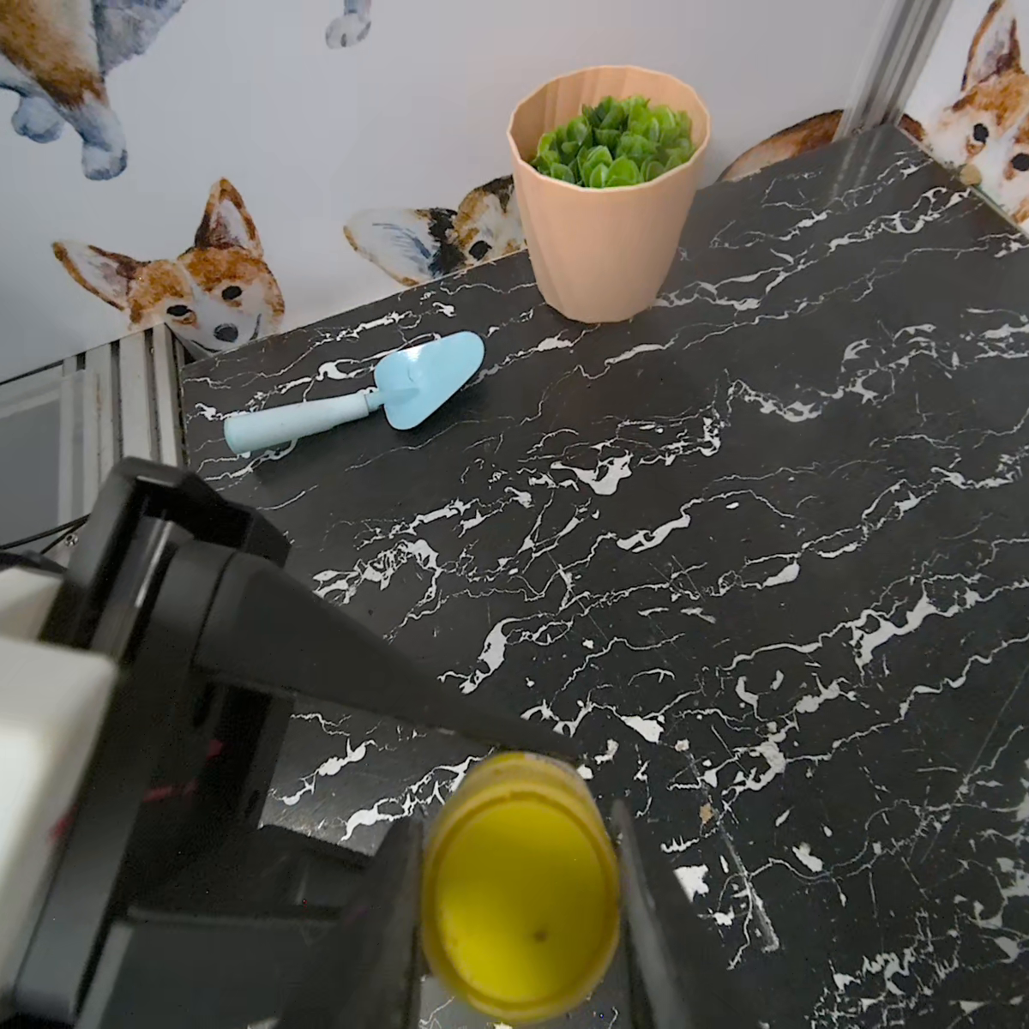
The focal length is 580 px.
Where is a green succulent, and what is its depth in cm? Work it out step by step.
Position in the image: (626, 141)
Edges: (537, 147), (690, 135)
Size in the image = sqrt((690 - 537)^2 + (147 - 135)^2) = 153 px
Physical size ≈ 10.3 cm
Depth = focal length * physical size / size in the image = 580 * 10.3 / 153 = 39.0 cm
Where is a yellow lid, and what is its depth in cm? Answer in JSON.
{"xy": [517, 855], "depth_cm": 8.6}
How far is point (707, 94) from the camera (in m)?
0.51
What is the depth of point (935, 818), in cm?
29.7
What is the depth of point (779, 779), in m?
0.31
